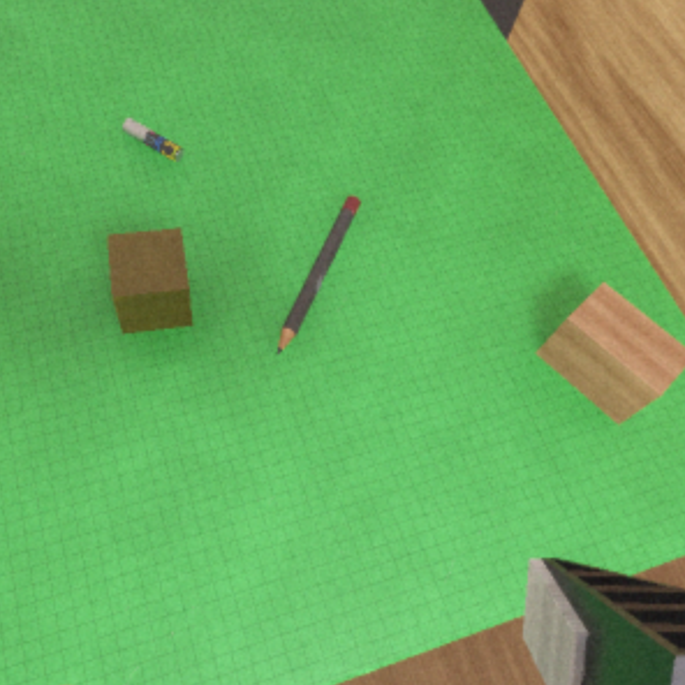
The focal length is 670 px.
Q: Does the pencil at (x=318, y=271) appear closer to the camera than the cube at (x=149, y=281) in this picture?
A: nope
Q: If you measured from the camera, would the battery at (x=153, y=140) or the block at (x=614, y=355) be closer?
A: the block
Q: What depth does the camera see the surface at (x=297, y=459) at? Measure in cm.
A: about 36.4 cm
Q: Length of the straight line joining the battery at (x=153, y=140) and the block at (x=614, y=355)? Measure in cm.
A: about 31.4 cm
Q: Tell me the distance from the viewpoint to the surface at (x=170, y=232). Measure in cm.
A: about 37.1 cm
